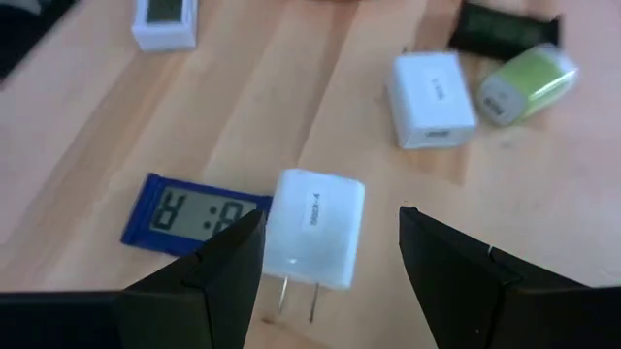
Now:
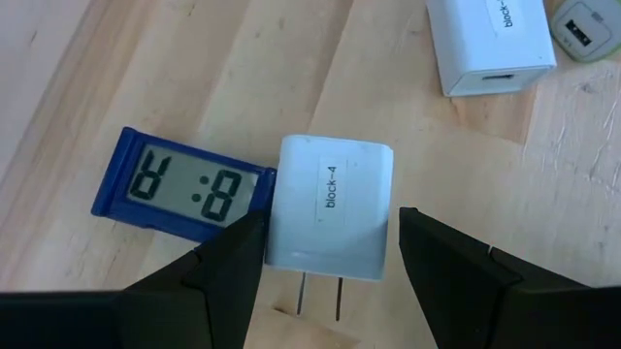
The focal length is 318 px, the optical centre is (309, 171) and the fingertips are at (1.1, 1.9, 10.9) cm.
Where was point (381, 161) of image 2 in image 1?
[355, 192]
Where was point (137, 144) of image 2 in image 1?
[159, 187]
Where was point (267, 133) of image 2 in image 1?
[261, 173]
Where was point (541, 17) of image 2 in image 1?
[462, 93]
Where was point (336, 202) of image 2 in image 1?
[318, 221]
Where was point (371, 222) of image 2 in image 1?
[345, 238]
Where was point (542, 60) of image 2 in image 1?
[466, 121]
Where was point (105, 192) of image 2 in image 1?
[132, 225]
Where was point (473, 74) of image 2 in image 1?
[419, 129]
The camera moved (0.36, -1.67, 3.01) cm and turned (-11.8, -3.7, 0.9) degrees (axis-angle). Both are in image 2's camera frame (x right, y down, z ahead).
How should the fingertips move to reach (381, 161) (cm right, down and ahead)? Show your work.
Same point in image 1: (355, 192)
Lens distortion: small
With the camera's turn undone = (355, 192) rotated by (11.8, 3.7, -0.9) degrees = (377, 125)
Shift in y = 125 - 161 = -36 px
Pixels from centre = 125 - 171 = -46 px
Depth = (focal length * move down - pixels from centre * move ahead) / shift = (318 * (-1.67) - (-46) * 3.01) / (-36) = (-531.06 - (-138.46)) / (-36) = -392.6 / (-36) = 10.9 cm
Right of the camera = (x - centre x) * depth / focal length = (381 - 309) * 10.9 / 318 = 2.5 cm
Down from the camera = (y - centre y) * depth / focal length = (161 - 171) * 10.9 / 318 = -0.3 cm
Offset = (right, down, depth) - fingertips = (2.5, -0.3, 10.9) - (1.1, 1.9, 10.9) = (1.4, -2.2, 0.0) cm
Between the fingers? no
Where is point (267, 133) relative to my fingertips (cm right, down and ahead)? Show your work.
Same point in image 1: (261, 173)
Lens distortion: small
With the camera's turn undone = (261, 173) rotated by (11.8, 3.7, -0.9) degrees = (281, 107)
Shift in y = 107 - 133 = -26 px
Pixels from centre = 107 - 171 = -64 px
Depth = (focal length * move down - pixels from centre * move ahead) / shift = (318 * (-1.67) - (-64) * 3.01) / (-26) = (-531.06 - (-192.64)) / (-26) = -338.42 / (-26) = 13.0 cm
Right of the camera = (x - centre x) * depth / focal length = (267 - 309) * 13.0 / 318 = -1.7 cm
Down from the camera = (y - centre y) * depth / focal length = (133 - 171) * 13.0 / 318 = -1.6 cm
Offset = (right, down, depth) - fingertips = (-1.7, -1.6, 13.0) - (1.1, 1.9, 10.9) = (-2.8, -3.5, 2.1) cm
Between the fingers? no
